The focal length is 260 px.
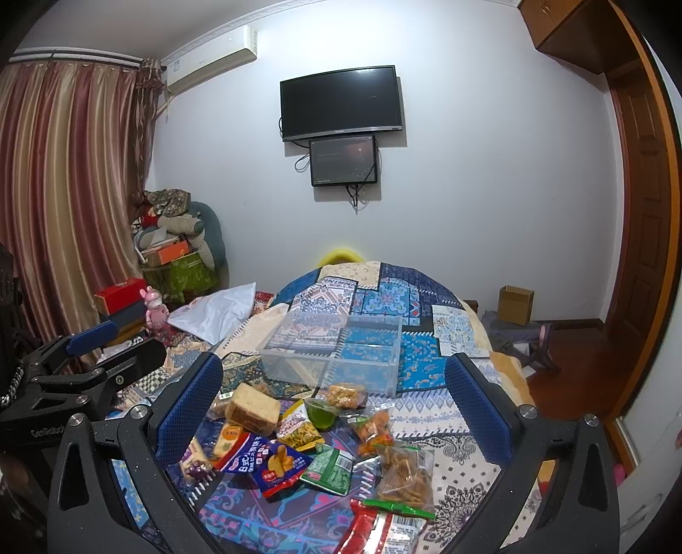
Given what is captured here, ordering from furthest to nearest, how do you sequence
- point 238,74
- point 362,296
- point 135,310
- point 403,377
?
point 238,74
point 135,310
point 362,296
point 403,377

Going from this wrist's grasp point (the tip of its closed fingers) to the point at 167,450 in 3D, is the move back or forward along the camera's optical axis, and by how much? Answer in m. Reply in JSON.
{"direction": "back", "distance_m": 0.071}

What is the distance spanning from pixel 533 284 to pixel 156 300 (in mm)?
2189

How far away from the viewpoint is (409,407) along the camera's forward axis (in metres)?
0.386

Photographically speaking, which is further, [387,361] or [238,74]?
[238,74]

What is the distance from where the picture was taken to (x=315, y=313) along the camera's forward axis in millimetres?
687

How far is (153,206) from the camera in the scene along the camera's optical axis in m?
1.713

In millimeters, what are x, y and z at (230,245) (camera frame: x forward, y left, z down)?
(1856, 765, -277)

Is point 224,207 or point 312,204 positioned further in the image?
point 224,207

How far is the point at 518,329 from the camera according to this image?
45.76 inches

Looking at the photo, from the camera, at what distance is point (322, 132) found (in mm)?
1361

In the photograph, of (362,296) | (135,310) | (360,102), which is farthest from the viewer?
(360,102)

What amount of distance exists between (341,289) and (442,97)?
132.8cm

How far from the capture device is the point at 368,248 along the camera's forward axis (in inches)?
63.72

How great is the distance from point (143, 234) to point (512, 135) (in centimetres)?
259.8

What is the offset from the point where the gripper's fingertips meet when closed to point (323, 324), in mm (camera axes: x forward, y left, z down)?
(535, 27, 70)

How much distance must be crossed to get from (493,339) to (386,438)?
1246 millimetres

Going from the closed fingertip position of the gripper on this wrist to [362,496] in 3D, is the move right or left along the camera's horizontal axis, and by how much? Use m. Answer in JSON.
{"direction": "right", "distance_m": 0.033}

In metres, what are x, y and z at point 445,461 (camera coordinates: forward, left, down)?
(0.263, -0.146, 0.232)

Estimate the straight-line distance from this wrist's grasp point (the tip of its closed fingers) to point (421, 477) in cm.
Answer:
21.8

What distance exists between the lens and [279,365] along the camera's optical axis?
18.08 inches

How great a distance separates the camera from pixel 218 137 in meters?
1.602

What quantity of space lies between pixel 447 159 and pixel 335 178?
0.672m

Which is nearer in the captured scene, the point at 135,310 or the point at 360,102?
the point at 135,310

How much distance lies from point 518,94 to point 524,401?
1.725 meters

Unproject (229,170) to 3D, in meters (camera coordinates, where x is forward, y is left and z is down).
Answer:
(1.666, 0.740, -0.802)

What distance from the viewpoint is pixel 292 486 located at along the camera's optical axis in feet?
0.821
